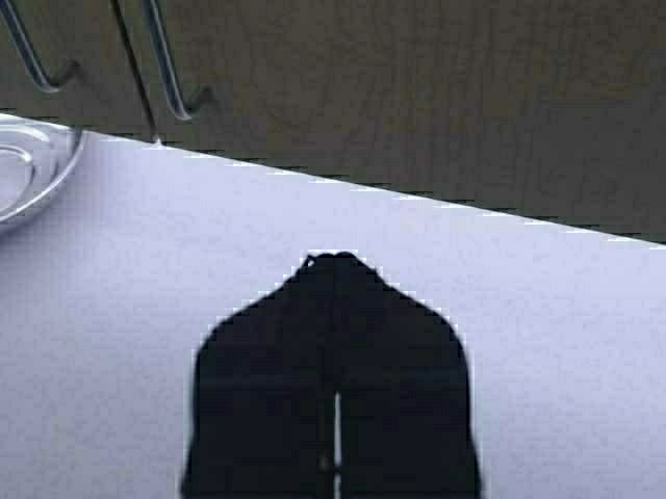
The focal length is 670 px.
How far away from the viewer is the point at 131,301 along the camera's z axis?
648 millimetres

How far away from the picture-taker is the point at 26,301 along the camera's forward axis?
64.6 centimetres

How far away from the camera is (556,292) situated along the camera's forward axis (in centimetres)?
66.2

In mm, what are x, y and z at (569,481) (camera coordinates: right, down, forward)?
(169, 205, 543)

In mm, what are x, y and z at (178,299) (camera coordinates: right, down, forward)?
(-179, 67, 651)

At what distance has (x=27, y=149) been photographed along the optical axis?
751 mm

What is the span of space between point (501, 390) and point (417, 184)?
12.65 inches

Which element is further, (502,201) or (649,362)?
(649,362)

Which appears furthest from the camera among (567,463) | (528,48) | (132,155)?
(132,155)

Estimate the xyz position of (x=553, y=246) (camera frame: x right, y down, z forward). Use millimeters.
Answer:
(198, 16, 695)

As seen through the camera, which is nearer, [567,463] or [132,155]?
[567,463]

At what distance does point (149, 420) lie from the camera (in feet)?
1.875

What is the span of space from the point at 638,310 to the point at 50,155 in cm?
64.7

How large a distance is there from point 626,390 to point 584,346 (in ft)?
0.174

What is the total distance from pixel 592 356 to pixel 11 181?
63.4 centimetres

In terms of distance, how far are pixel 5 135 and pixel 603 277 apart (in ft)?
2.202

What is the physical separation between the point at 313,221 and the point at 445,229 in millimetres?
141

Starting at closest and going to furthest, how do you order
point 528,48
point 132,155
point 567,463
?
point 528,48 < point 567,463 < point 132,155

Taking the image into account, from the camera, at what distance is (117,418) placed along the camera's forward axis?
57.2cm

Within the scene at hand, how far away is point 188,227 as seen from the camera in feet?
2.327

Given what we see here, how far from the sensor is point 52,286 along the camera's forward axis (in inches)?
25.91

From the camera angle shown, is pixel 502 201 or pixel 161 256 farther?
pixel 161 256

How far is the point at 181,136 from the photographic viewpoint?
13.50 inches
